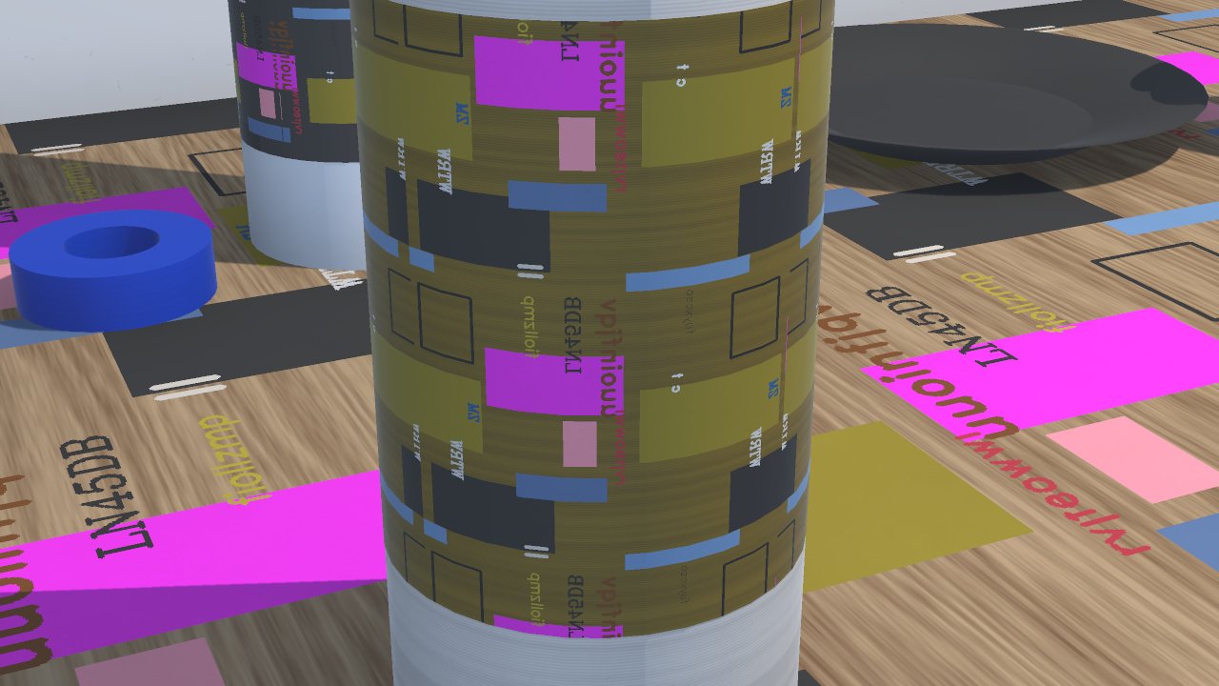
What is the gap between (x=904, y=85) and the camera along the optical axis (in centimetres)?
80.3

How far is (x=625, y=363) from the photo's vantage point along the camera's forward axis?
0.284m

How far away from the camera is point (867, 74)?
81.5cm

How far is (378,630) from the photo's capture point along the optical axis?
380 millimetres

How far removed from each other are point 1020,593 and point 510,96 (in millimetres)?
198

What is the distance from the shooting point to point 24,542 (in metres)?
0.416

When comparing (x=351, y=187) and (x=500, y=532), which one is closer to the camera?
(x=500, y=532)

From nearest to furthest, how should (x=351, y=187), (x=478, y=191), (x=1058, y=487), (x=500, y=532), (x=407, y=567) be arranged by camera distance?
(x=478, y=191) < (x=500, y=532) < (x=407, y=567) < (x=1058, y=487) < (x=351, y=187)

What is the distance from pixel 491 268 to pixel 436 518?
55 mm

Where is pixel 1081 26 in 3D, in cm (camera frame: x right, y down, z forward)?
(26.7, -17.9, 93.6)

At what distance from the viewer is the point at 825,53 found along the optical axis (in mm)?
291

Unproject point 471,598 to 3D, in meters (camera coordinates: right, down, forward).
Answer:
(-0.026, 0.048, 0.310)

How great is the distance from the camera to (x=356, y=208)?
22.79 inches

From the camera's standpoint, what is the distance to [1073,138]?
721 mm

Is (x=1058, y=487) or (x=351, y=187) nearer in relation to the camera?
(x=1058, y=487)

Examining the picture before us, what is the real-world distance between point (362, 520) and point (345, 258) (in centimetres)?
18.0

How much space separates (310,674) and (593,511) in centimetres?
10.3

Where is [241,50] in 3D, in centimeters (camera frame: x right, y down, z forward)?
(-12.8, -10.2, 57.5)

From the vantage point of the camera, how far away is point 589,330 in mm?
281

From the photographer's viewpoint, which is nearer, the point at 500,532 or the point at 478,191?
the point at 478,191

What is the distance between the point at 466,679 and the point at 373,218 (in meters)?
0.091

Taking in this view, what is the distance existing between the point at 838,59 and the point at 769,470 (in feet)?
1.788

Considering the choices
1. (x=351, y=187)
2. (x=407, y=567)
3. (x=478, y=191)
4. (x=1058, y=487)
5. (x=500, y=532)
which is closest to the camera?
(x=478, y=191)
